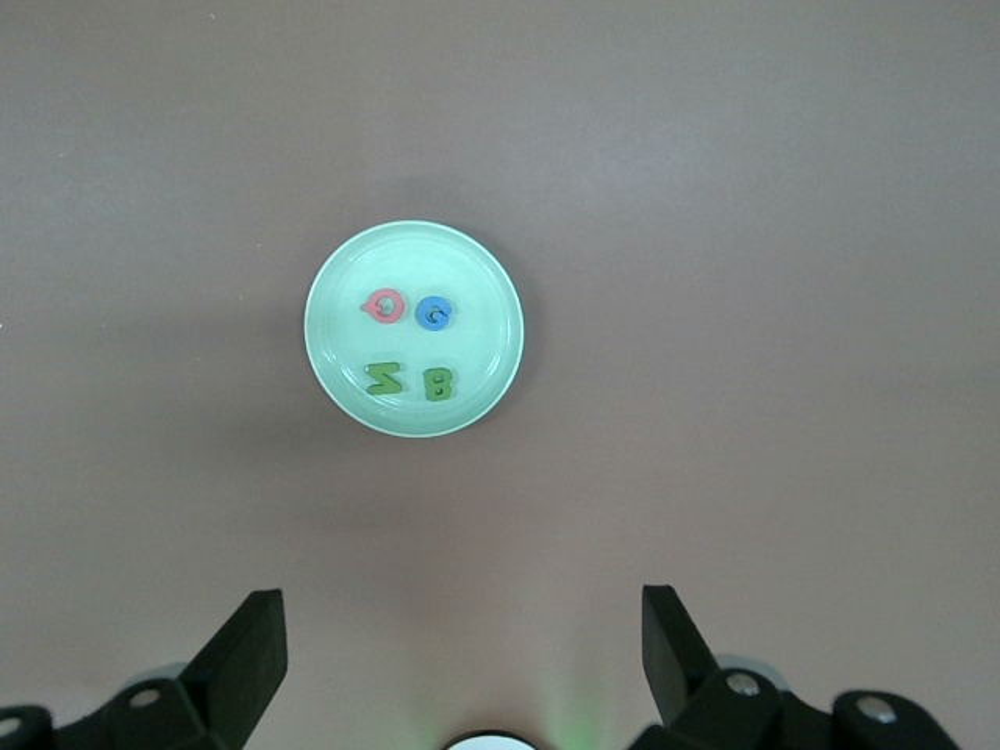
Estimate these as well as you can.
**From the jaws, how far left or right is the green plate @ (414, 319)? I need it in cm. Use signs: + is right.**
-6.8

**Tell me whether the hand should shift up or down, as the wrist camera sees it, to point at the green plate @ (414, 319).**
up

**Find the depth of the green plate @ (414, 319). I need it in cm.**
56.5

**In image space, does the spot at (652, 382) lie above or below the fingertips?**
above

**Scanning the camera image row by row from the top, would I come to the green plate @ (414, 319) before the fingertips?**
yes

